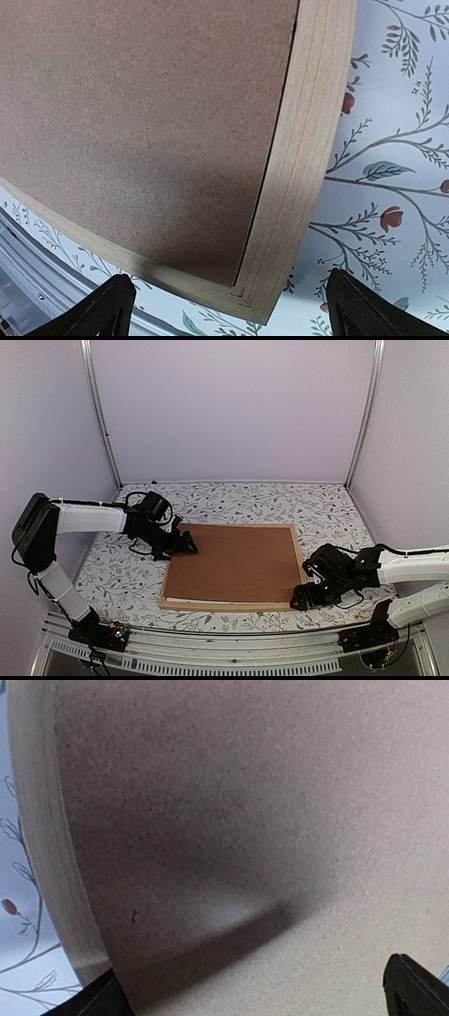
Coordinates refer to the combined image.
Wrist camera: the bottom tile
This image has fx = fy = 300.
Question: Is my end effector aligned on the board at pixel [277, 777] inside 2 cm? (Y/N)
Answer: N.

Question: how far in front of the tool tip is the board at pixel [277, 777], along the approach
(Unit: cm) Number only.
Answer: 5.9

